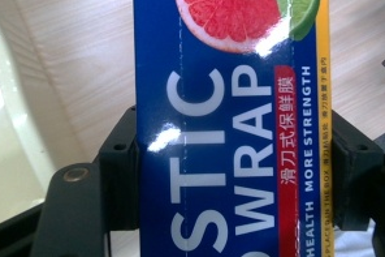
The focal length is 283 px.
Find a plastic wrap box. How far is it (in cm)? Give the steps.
Position in the image: (229, 131)
Edge pixels: (137, 106), (329, 101)
Apparent size = √((329 - 137)² + (106 - 101)²) = 192 px
True size ≈ 5.4 cm
Depth = focal length · true size / apparent size = 283 · 5.4 / 192 = 8.0 cm
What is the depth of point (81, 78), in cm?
29.7
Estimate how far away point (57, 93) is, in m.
0.291
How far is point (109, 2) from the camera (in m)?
0.301
